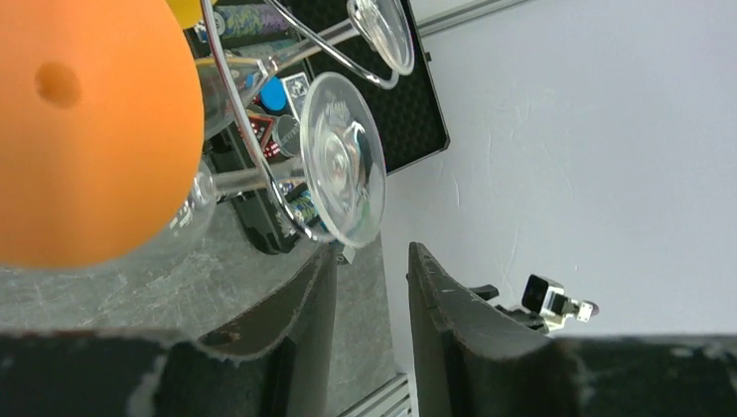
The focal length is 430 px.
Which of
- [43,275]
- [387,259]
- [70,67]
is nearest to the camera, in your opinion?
[70,67]

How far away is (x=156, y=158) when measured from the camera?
0.11 metres

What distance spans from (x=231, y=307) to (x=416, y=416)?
0.56m

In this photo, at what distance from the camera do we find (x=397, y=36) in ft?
0.81

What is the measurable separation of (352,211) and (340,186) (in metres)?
0.01

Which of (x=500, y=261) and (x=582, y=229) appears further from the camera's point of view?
(x=500, y=261)

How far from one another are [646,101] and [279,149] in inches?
24.37

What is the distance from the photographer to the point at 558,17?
788 mm

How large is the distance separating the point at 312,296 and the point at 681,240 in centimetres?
78.4

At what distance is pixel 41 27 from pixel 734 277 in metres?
0.85

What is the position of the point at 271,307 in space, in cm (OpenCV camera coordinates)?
(-2.1, 2.1, 9.3)

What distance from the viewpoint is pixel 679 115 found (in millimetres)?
688

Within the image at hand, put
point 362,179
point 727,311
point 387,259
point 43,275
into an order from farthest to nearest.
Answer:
point 387,259, point 727,311, point 43,275, point 362,179

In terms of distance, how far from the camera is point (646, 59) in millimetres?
715

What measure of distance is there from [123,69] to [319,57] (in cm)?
62.0

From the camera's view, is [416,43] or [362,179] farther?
[416,43]

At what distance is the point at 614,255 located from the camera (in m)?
0.73

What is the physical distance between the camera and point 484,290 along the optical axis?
541mm

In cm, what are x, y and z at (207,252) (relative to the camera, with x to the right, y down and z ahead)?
(-19.5, 5.3, 52.4)

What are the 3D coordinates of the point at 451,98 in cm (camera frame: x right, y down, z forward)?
(17.3, -22.9, 88.8)

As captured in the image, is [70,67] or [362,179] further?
[362,179]

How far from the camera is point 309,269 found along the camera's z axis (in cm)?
11.7

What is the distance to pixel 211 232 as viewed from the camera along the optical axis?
532mm
